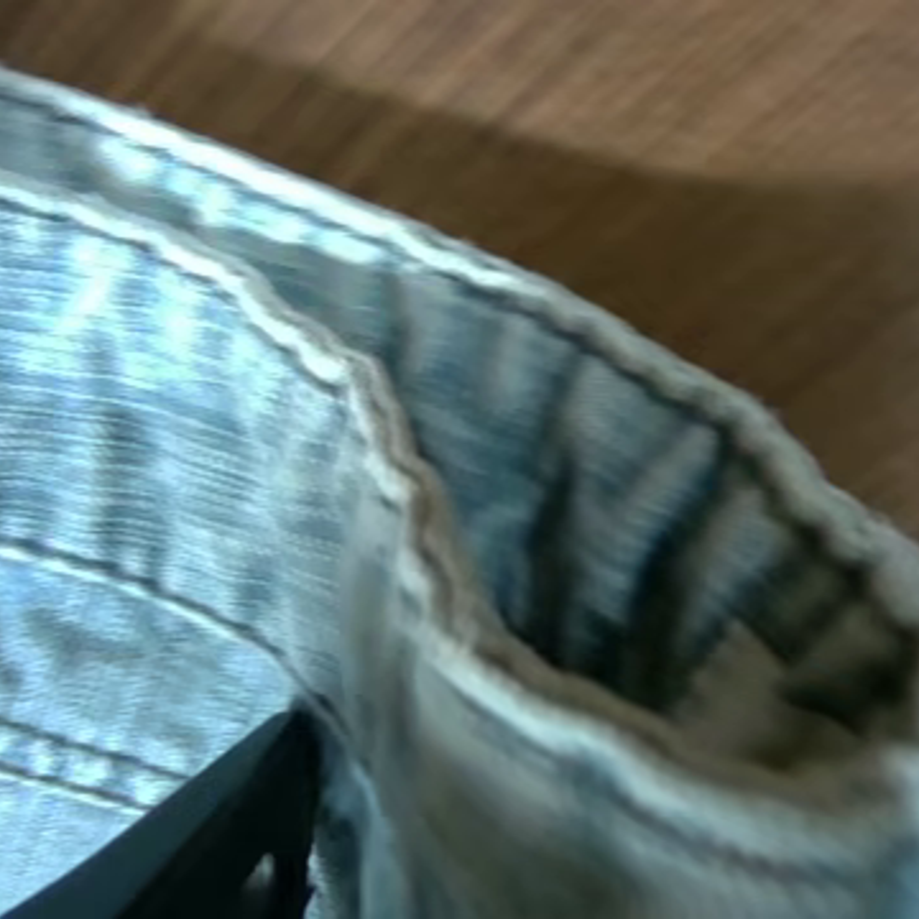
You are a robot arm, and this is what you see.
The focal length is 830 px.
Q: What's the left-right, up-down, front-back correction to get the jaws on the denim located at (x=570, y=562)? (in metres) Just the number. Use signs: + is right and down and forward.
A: [0.00, -0.02, 0.01]
